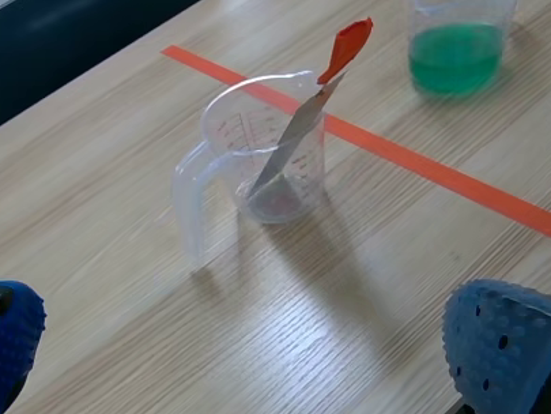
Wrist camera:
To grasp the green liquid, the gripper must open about 7.2 centimeters.
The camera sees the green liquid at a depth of 44.5 centimeters.
